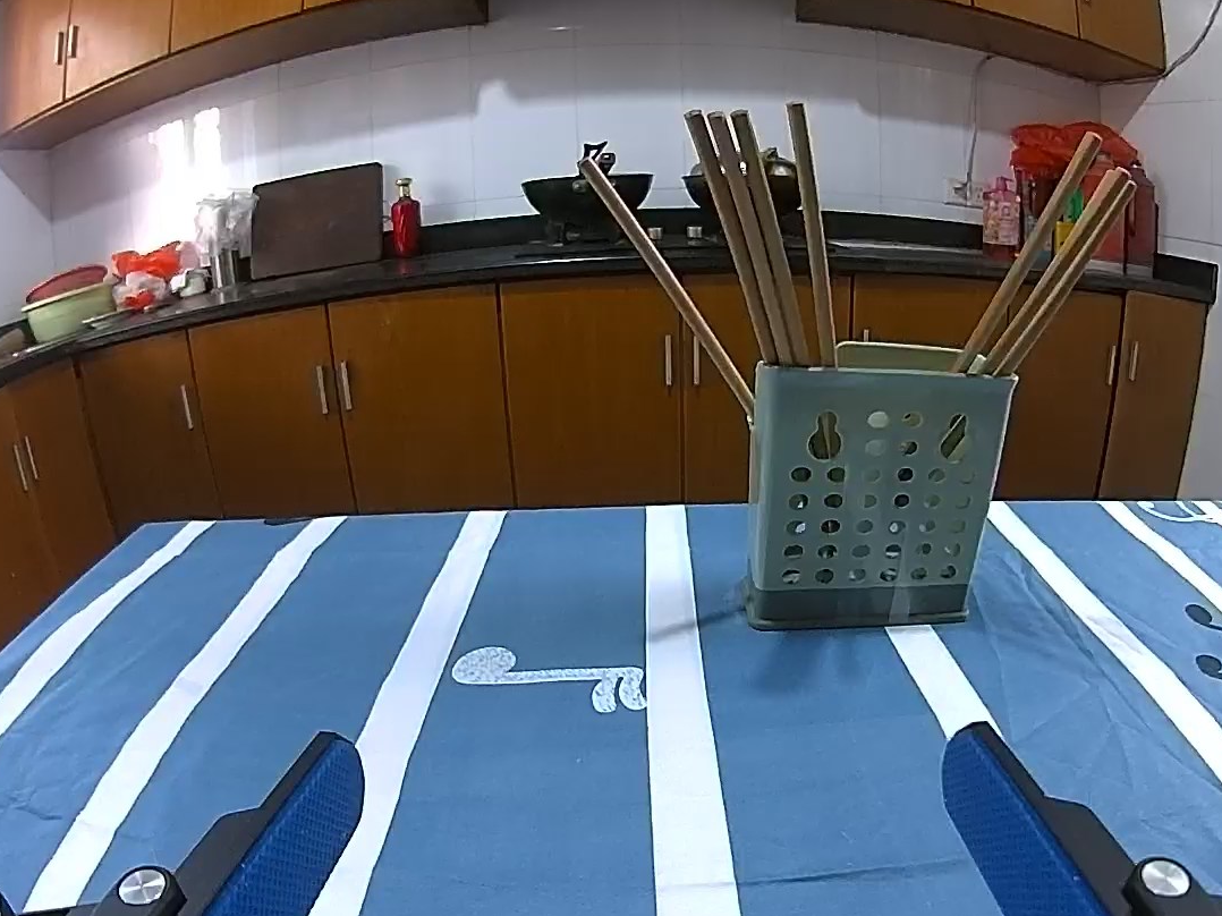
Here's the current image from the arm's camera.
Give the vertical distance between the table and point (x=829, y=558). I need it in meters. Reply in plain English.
Point (x=829, y=558) is 0.041 metres above the table.
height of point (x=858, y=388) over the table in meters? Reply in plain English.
Measured up from the table, point (x=858, y=388) is at 0.133 metres.
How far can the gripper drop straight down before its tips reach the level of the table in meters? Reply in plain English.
The tool tip's height over the table is 0.120 metres.
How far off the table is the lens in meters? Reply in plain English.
The lens's height over the table is 0.207 metres.
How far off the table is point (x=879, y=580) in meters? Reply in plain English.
Measured up from the table, point (x=879, y=580) is at 0.028 metres.
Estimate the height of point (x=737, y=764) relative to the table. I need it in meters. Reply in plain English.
Point (x=737, y=764) is 0.000 metres above the table.
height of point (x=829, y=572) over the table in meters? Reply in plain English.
Relative to the table, the height of point (x=829, y=572) is 0.032 metres.
